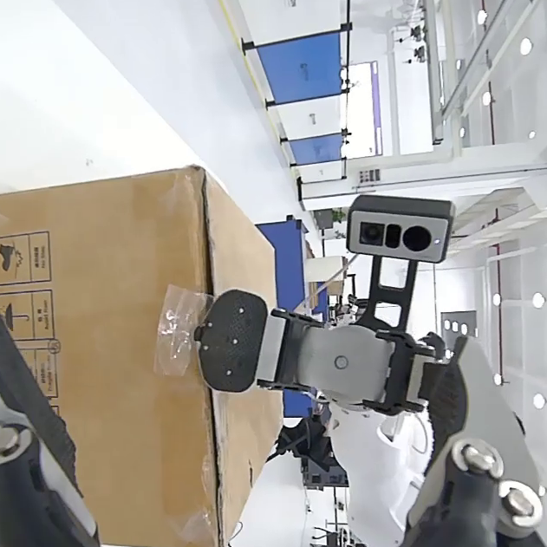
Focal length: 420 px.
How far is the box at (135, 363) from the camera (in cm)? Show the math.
True size ≈ 23.2 cm
Opposite edges: (123, 179), (147, 546)
Size in the image = √((147 − 123)² + (546 − 179)²) = 368 px
Depth = focal length × true size / size in the image = 420 × 23.2 / 368 = 26.5 cm
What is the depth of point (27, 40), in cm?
33.3
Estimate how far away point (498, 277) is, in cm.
867.6
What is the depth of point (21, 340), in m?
0.275
